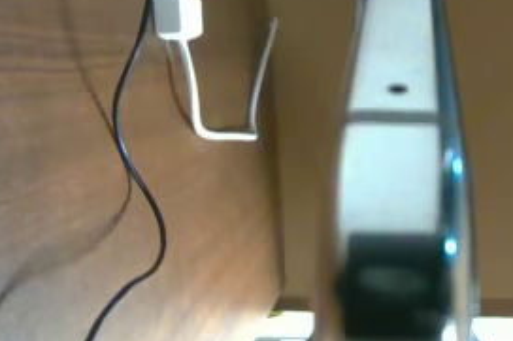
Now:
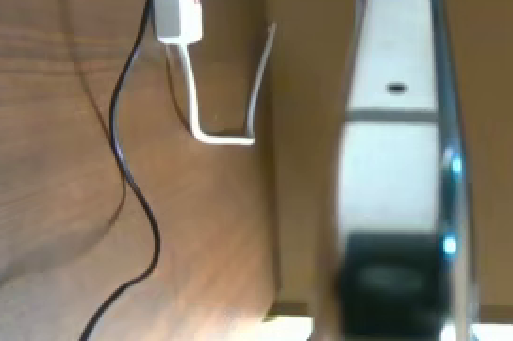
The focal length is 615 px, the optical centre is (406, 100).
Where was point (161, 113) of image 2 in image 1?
[162, 110]
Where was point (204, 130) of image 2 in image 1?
[206, 127]
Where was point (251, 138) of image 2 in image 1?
[254, 134]
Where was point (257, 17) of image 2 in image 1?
[258, 12]
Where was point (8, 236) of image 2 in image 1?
[9, 235]
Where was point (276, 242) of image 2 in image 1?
[280, 237]
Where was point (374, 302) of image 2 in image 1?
on the gripper
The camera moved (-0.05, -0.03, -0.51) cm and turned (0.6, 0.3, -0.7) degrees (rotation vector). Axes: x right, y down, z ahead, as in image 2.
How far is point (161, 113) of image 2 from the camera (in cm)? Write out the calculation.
In image 1: (162, 110)
Lens distortion: small
Corrected for the turn = (162, 110) rotated by (-0.6, -0.3, 0.7) degrees = (158, 113)
Shift in x = 158 - 161 = -3 px, too small to triangulate
Estimated depth ≈ 56.0 cm
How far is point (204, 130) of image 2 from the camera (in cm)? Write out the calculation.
In image 1: (206, 127)
Lens distortion: small
Corrected for the turn = (206, 127) rotated by (-0.6, -0.3, 0.7) degrees = (202, 131)
Shift in x = 202 - 204 = -2 px, too small to triangulate
Estimated depth ≈ 66.7 cm
